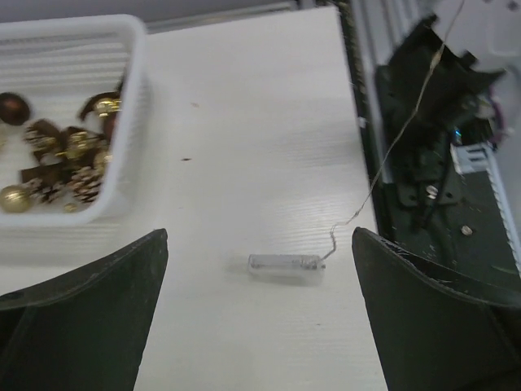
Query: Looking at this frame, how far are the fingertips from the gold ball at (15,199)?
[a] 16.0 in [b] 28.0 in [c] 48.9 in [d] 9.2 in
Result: a
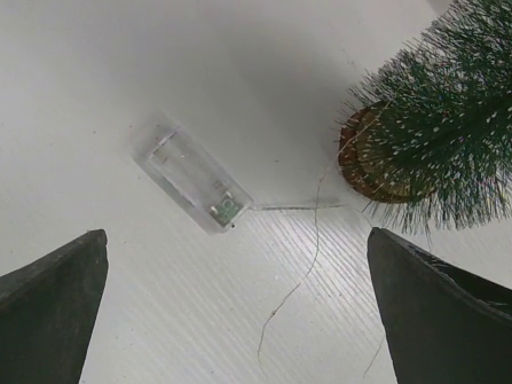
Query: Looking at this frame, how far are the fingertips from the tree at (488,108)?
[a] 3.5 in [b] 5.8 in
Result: b
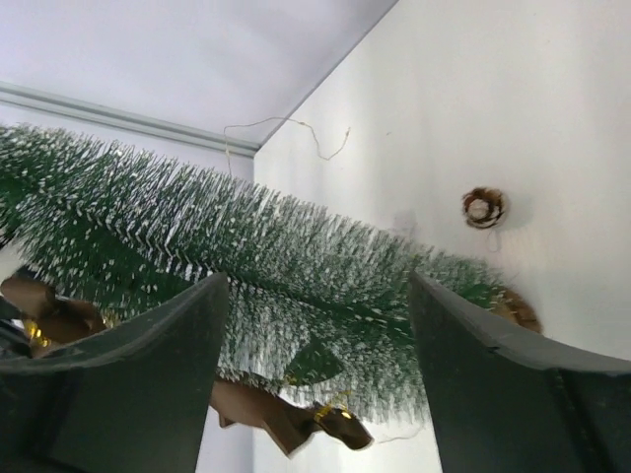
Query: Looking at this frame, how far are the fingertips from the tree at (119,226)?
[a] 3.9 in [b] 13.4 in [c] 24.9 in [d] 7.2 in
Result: a
